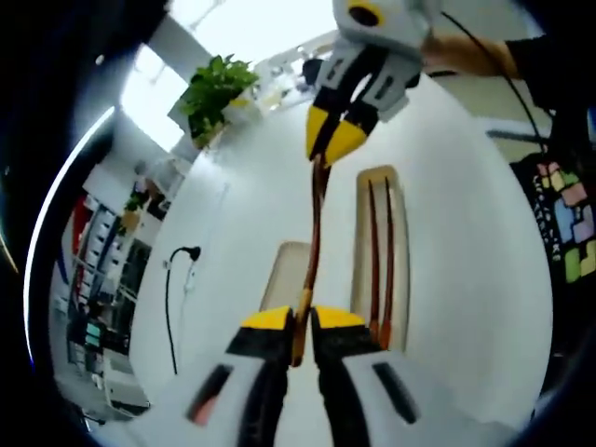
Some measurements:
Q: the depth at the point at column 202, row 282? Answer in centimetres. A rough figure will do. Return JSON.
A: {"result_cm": 34}
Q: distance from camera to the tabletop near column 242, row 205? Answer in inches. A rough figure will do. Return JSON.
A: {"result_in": 16}
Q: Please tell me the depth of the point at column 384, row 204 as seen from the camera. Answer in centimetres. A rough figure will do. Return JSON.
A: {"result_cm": 22}
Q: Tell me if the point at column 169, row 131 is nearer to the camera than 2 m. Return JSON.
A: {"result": false}
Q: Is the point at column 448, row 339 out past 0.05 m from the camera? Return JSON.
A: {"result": true}
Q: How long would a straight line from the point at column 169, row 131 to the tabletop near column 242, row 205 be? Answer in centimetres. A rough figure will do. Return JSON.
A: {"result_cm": 366}
